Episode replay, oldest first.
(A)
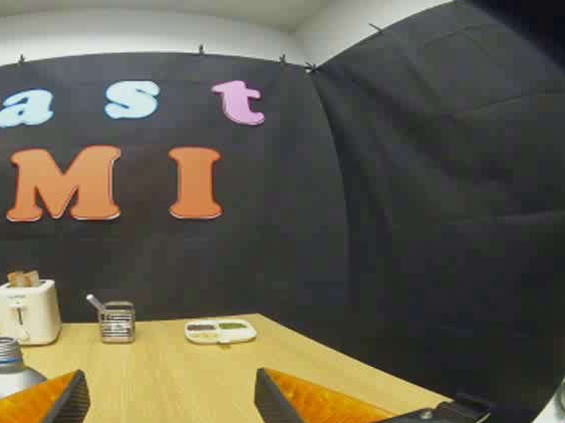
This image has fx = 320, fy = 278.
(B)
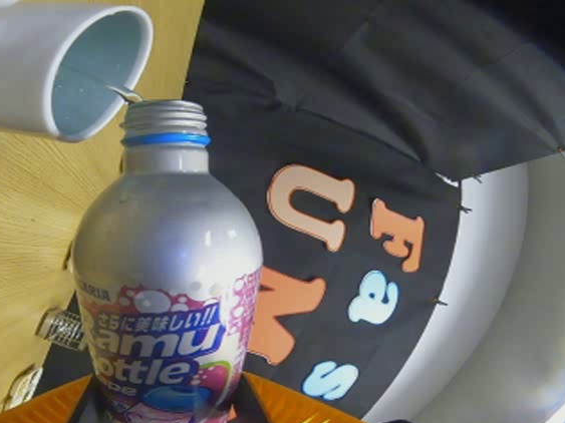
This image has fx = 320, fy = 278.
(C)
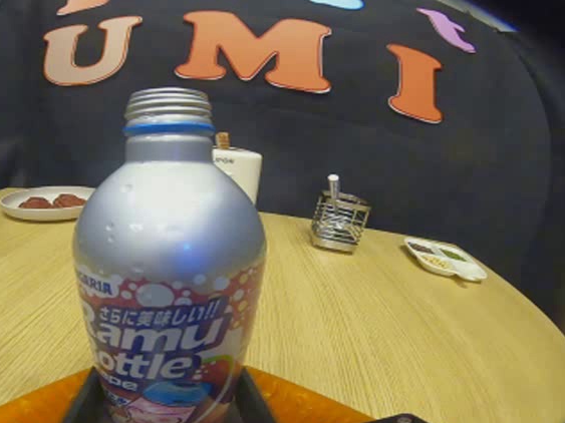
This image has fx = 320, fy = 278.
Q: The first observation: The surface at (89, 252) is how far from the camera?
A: 86.8 cm from the camera.
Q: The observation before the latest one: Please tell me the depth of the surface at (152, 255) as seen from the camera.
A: I'd say 8.1 cm.
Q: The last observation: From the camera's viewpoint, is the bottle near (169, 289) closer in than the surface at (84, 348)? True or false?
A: true
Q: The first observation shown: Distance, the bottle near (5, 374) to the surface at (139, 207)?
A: About 88.1 cm, straight-line.
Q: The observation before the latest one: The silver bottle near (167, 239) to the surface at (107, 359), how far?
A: It comes to 5.7 cm.
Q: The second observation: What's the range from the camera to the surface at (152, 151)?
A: The camera is 9.2 cm from the surface at (152, 151).
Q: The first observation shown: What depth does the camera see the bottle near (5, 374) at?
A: Roughly 13.5 cm from the viewpoint.
